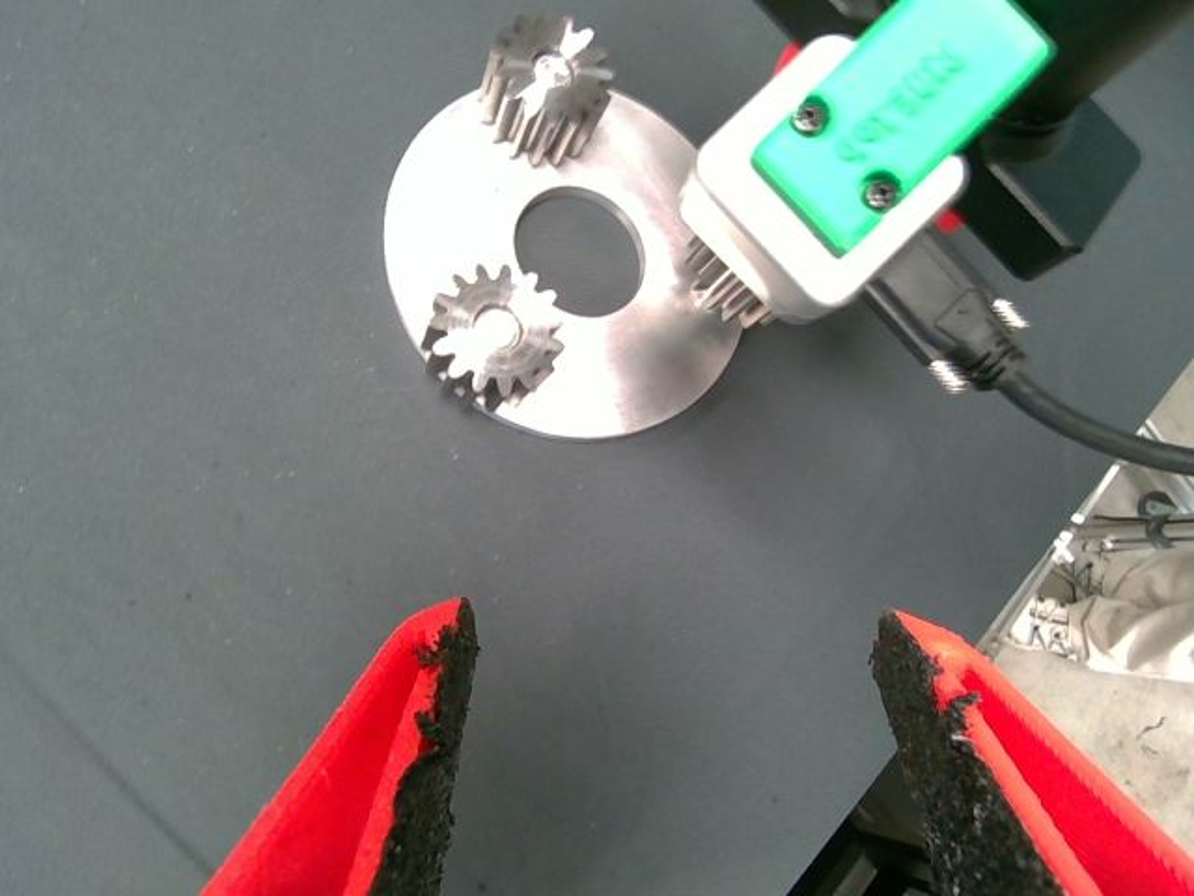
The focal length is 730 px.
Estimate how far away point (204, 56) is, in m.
0.239
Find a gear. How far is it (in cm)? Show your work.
Position in the image: (545, 84)
Opposite edges: (490, 59), (600, 118)
Size in pixels = sqrt((600 - 490)^2 + (118 - 59)^2) = 125 px
Actual size ≈ 4.2 cm
Distance = focal length * actual size / size in pixels = 730 * 4.2 / 125 = 24.5 cm
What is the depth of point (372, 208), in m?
0.248
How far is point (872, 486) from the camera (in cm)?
29.7
